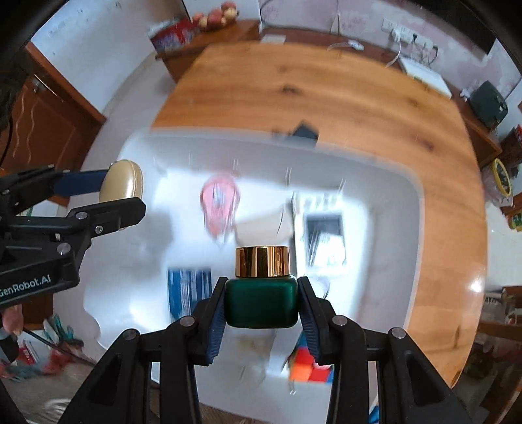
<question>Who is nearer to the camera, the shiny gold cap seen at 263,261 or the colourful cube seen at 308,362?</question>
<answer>The shiny gold cap.</answer>
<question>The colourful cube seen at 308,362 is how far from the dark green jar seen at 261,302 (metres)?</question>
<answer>0.109 metres.</answer>
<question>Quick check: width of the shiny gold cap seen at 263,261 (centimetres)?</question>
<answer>1.5 centimetres.</answer>
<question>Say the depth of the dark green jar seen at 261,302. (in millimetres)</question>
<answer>88 millimetres.</answer>
